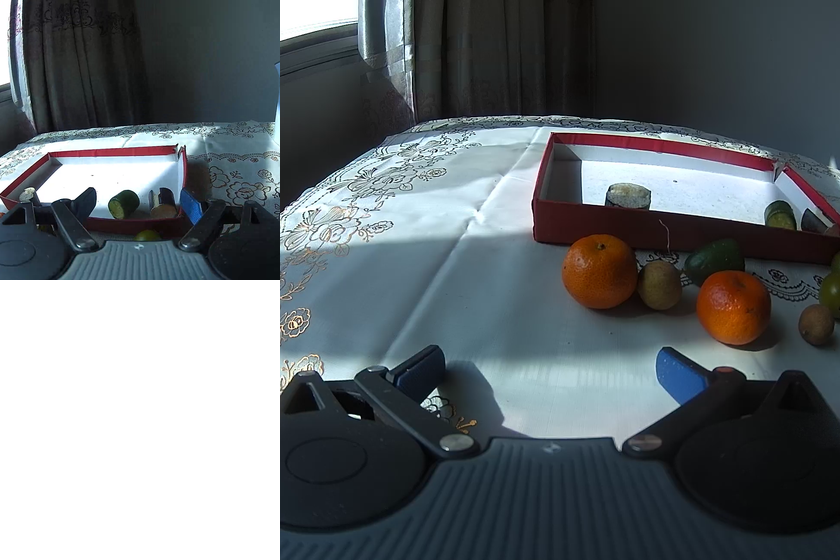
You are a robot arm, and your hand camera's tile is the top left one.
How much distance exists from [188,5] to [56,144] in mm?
1203

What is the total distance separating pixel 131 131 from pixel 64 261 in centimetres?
55.1

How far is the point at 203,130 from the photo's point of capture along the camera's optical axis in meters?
0.526

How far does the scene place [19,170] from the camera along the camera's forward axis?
406 mm

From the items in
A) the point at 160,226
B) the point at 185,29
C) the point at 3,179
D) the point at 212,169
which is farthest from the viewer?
the point at 185,29

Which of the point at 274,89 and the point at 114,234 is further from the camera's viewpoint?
the point at 274,89

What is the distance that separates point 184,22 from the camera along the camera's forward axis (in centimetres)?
101.8

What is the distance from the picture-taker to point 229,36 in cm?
90.5

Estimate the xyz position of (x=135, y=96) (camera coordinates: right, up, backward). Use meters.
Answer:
(-0.036, 0.319, -1.308)

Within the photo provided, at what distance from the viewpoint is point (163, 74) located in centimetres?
122.3

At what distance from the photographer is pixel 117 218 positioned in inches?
8.51

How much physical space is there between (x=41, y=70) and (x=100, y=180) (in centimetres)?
69.7

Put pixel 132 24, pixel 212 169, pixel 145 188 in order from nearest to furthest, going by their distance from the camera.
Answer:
1. pixel 145 188
2. pixel 212 169
3. pixel 132 24

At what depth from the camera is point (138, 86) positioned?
131.6cm

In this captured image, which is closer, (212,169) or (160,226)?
(160,226)

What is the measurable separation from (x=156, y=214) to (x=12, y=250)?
18.4 centimetres

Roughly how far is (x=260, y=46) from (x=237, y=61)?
0.199m

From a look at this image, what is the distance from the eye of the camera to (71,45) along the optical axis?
0.822 m

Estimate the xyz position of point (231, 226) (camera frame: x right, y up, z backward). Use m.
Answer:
(0.105, -0.098, -0.168)

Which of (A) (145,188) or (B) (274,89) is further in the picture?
(B) (274,89)

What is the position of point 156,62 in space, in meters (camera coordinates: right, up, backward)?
(0.121, 0.565, -1.220)

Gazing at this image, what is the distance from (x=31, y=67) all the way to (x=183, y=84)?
94.7 cm

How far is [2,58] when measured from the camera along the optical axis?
0.723 meters
